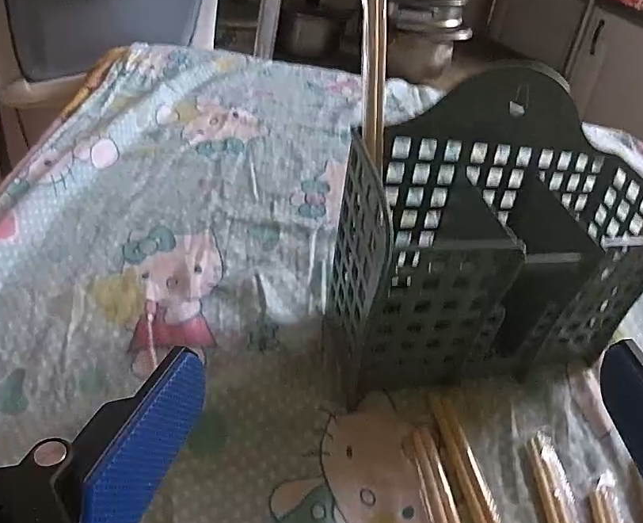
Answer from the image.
What's the camera depth reading for the surface at (x=298, y=321)?
A. 51.0 centimetres B. 28.2 centimetres

B

In this picture, how far from the camera is the surface at (x=216, y=64)?
A. 54.9 centimetres B. 37.9 centimetres

A

Find which of the surface at (x=183, y=490) and the surface at (x=116, y=190) lies farther from the camera.
A. the surface at (x=183, y=490) B. the surface at (x=116, y=190)

B

